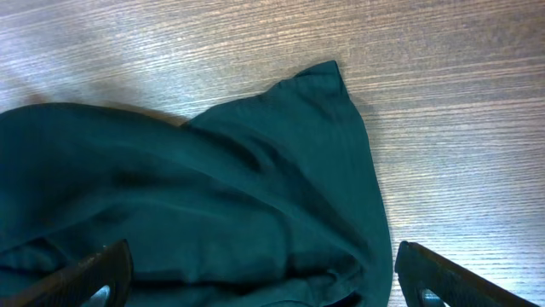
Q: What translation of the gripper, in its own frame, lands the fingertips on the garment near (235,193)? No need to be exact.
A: It's 3 centimetres to the left, 6 centimetres down and 13 centimetres forward.
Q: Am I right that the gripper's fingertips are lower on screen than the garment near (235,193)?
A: Yes.
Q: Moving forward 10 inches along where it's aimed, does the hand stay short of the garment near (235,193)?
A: No
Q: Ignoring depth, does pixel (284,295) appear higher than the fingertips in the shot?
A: No.
